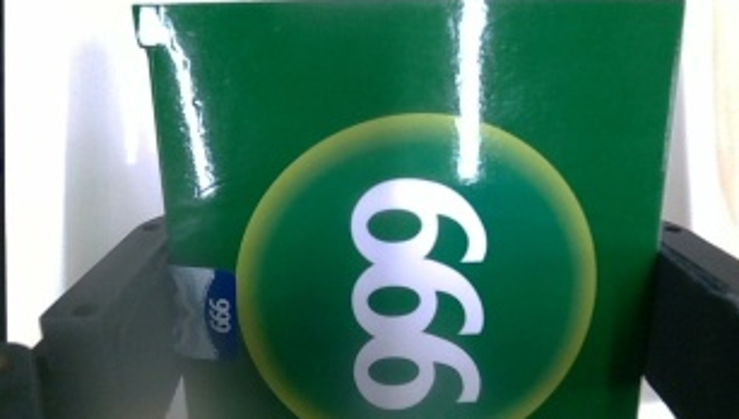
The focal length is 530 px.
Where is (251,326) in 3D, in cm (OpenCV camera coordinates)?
(-1.8, 1.8, 7.9)

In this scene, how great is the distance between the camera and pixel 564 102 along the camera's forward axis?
7.2 centimetres

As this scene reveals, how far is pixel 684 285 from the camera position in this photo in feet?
0.244

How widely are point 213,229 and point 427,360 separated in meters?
0.037

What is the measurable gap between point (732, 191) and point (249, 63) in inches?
11.63

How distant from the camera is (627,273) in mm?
79

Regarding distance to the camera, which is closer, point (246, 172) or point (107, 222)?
point (246, 172)

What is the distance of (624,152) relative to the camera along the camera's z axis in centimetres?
7.4

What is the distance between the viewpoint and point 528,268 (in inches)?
3.02

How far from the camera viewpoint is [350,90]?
7.1 centimetres

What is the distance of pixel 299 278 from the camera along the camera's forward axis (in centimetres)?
7.7

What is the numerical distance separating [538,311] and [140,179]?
231 mm

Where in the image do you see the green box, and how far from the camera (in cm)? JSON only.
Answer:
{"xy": [412, 244], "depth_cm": 7.6}

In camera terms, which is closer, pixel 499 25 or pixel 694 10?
pixel 499 25

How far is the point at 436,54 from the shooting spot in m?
0.070

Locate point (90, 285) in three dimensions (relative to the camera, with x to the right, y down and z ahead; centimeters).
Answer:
(-3.8, 1.0, 7.1)

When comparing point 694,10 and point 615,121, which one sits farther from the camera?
point 694,10

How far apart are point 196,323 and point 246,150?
0.028 meters
